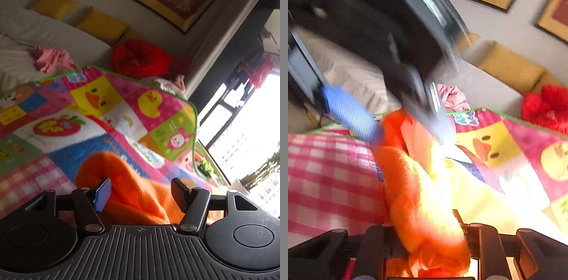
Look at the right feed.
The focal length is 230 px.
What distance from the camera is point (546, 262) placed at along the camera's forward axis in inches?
2.28

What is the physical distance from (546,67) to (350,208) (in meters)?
1.453

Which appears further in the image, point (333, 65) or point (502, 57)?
point (502, 57)

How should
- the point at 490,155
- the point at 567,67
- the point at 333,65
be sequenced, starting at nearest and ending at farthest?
the point at 490,155 < the point at 333,65 < the point at 567,67

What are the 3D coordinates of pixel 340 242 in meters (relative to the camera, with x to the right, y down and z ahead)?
(-0.034, 0.039, 0.075)

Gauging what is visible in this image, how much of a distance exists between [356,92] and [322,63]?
1.179 feet

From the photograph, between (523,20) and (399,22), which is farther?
(523,20)

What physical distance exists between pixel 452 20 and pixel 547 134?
68.6 cm

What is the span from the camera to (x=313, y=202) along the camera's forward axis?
0.544ft

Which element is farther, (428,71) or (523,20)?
(523,20)

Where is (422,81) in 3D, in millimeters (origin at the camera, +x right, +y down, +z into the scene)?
(-2, -23, 86)

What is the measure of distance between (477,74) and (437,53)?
133.4 centimetres

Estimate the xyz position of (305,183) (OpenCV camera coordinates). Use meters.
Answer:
(-0.110, 0.036, 0.178)

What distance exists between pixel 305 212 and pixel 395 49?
14.4 cm

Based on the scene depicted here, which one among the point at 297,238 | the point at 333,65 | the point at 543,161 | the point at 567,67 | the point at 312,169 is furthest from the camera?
the point at 567,67

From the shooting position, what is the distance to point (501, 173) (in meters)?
0.649

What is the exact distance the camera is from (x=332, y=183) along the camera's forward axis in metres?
0.198

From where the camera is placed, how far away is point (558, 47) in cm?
120.9

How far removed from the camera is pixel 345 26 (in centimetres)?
7.4

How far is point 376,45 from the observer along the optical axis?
0.078m

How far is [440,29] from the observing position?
7.3 cm

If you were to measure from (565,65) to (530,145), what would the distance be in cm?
92.3

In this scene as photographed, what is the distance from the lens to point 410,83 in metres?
0.084
